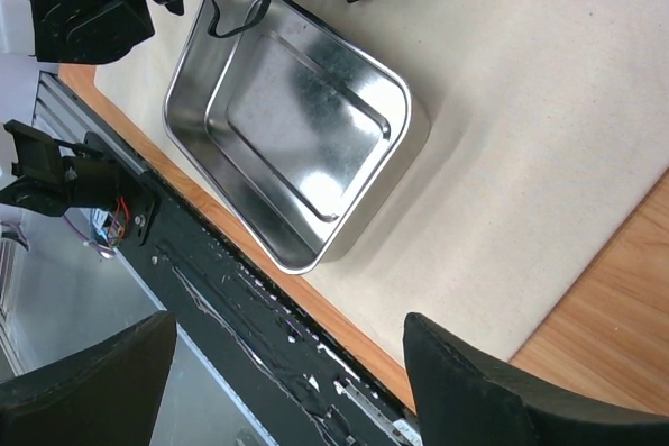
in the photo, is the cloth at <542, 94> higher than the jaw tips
Yes.
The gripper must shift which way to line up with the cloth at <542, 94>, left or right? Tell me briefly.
Right, judging by the image.
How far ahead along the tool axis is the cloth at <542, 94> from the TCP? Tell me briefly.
The cloth at <542, 94> is 16 cm ahead.
